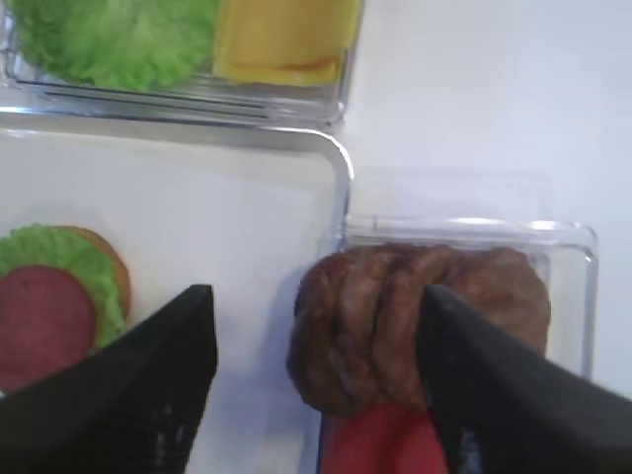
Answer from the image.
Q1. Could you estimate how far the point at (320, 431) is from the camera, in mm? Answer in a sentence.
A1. In this image, the depth of the point at (320, 431) is roughly 297mm.

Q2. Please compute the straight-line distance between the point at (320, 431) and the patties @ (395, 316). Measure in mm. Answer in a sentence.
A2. A straight line from the point at (320, 431) to the patties @ (395, 316) would be 112mm long.

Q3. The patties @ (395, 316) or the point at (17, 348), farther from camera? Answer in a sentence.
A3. Of the patties @ (395, 316) and the point at (17, 348), the more distant from the viewpoint is the point at (17, 348).

